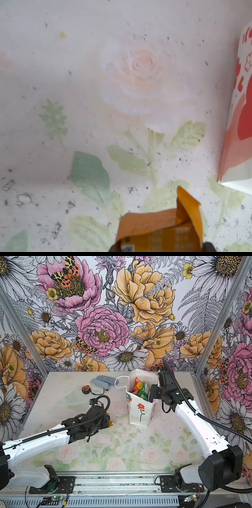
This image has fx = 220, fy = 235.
What is the direct line distance between the surface at column 229, row 34 and the surface at column 213, row 201?
(1) 0.218 m (2) 0.315 m (3) 0.662 m (4) 0.457 m
-> (1)
How far is the surface at column 197, row 144 from me, looking through this camera?
(1) 0.484 m (2) 0.252 m
-> (2)
Relative to the camera, is the surface at column 131, row 78 nearer than the surface at column 229, row 34?
(1) Yes (2) No
-> (1)
